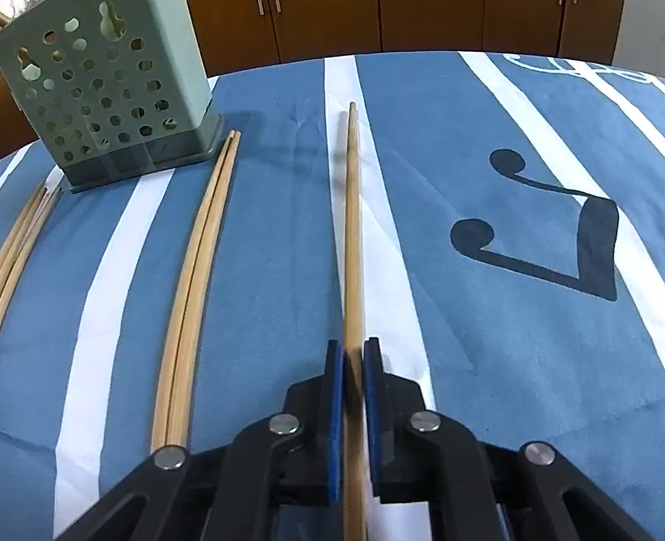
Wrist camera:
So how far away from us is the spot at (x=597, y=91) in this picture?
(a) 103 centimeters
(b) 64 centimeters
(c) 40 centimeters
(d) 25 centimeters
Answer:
(d) 25 centimeters
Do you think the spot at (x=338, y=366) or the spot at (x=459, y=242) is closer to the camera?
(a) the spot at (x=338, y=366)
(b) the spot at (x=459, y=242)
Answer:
(a) the spot at (x=338, y=366)
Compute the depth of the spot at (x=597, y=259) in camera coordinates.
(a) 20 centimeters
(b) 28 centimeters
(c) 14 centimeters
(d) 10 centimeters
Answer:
(c) 14 centimeters
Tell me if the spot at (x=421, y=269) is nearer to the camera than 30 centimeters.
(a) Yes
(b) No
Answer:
(a) Yes
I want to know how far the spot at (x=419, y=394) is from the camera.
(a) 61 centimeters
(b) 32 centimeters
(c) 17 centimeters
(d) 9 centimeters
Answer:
(d) 9 centimeters
